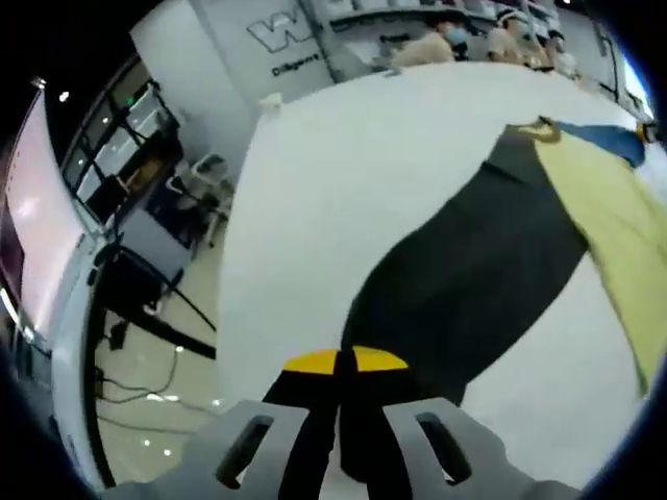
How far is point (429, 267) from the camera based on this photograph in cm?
15.5

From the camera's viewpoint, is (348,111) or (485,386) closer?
(485,386)

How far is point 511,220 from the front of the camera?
0.155 metres

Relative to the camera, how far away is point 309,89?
200.5 centimetres

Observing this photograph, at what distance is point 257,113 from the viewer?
2039 millimetres

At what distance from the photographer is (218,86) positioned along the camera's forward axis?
1477 mm

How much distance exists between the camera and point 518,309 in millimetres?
111

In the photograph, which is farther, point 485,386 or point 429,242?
point 429,242

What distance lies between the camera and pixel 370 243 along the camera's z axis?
19.4 centimetres

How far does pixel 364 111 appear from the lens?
1.320 ft

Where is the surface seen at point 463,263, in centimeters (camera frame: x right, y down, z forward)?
(9.3, 1.0, 14.7)

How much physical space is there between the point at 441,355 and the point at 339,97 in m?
0.685

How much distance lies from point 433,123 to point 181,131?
2.057m

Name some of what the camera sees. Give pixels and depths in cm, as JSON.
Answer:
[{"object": "garment", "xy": [490, 260], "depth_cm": 13.9}]

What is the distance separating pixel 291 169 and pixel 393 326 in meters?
0.285

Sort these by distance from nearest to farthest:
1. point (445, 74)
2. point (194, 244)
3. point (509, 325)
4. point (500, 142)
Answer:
point (509, 325) < point (500, 142) < point (445, 74) < point (194, 244)

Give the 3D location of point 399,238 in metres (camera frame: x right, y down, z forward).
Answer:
(0.053, -0.010, 0.187)

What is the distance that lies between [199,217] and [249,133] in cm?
101.8
